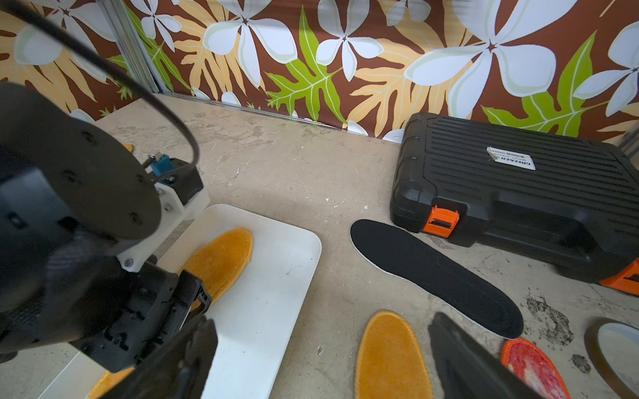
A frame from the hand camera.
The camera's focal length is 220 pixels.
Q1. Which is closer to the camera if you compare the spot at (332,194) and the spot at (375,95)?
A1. spot at (332,194)

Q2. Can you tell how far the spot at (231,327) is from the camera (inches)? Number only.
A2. 10.4

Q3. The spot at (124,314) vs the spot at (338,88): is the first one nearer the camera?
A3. yes

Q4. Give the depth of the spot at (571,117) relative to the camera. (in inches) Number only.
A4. 17.6

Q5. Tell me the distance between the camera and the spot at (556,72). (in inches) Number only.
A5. 16.1

